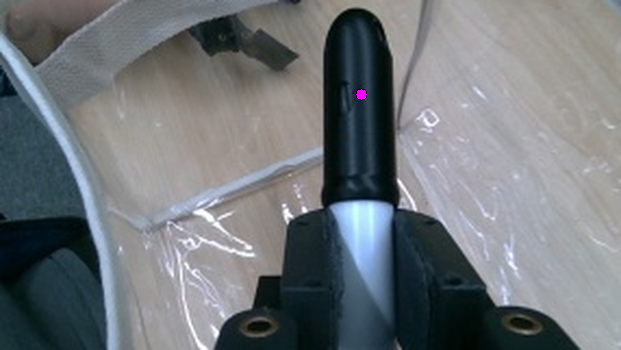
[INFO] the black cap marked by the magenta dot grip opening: 0.019 m.
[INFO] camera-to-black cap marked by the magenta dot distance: 0.122 m.
